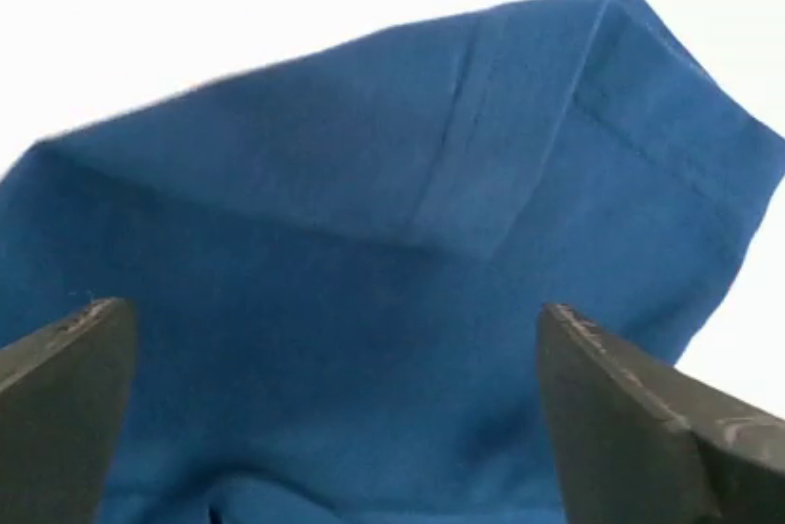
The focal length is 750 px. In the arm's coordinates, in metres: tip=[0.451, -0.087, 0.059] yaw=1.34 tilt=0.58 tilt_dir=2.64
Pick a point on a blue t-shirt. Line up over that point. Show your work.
Blue t-shirt: at (391, 245)
Spot straight below the gripper: (311, 257)
Offset right in the image ≈ 0.020 m
Offset up in the image ≈ 0.003 m
Image right, in the arm's axes = (cos(yaw), sin(yaw)) = (cos(1.34), sin(1.34)) = (0.229, 0.973)
Image up, in the arm's axes = (-sin(yaw), cos(yaw)) = (-0.973, 0.229)
Move = offset right × image right + offset up × image up = 0.020 × (0.229, 0.973) + 0.003 × (-0.973, 0.229) = (0.002, 0.020) m
Goal = tip + move = (0.451, -0.087) + (0.002, 0.020) = (0.453, -0.067) m
Length of the move = √(0.002² + 0.020²) = 0.02010 m
Lined up before moving (within 0.02 m)? 0.02010 ≥ 0.02, so no
